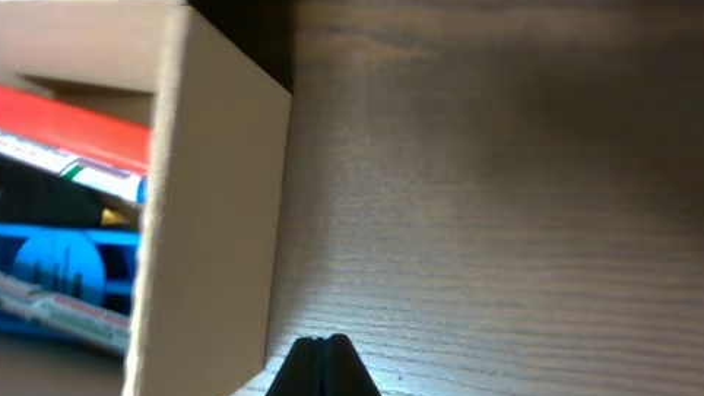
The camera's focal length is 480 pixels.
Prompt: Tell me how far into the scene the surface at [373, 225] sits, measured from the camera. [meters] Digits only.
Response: 0.22

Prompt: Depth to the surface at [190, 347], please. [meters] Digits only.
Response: 0.15

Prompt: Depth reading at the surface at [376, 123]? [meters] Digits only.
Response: 0.22

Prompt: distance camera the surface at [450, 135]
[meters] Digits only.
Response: 0.21

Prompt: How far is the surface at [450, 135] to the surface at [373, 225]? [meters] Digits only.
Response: 0.05

